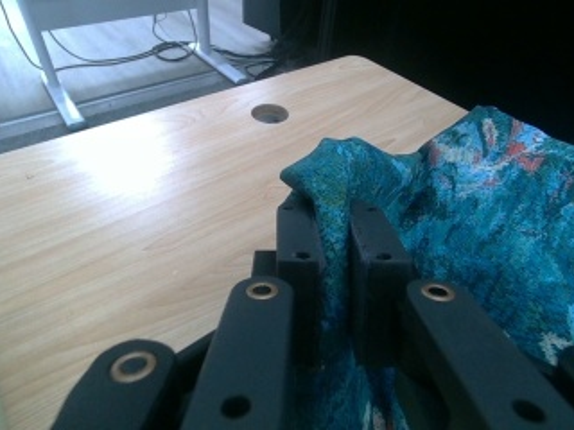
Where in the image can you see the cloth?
(492,215)

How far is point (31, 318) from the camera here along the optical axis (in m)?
0.28

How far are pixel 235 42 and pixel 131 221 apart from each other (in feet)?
6.85

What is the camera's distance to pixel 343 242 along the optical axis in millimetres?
95

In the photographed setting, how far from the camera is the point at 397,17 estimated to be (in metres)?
1.41

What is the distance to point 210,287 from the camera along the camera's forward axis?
0.31 meters

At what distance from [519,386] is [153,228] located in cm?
34.1

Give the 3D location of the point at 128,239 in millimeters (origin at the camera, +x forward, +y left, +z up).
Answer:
(343, 140, -21)

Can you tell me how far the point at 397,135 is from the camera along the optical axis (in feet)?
1.62

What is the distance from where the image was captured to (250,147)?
0.45 metres

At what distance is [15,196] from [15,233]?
5.3 cm

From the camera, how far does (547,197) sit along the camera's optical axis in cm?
16.3

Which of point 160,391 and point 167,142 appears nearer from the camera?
point 160,391

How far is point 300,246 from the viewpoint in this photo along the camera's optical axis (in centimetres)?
8.5

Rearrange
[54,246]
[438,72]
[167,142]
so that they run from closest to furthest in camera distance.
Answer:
1. [54,246]
2. [167,142]
3. [438,72]

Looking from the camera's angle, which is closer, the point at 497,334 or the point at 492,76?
the point at 497,334

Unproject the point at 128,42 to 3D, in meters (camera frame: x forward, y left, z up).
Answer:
(2.106, 0.866, 0.945)

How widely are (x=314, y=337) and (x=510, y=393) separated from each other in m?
0.04
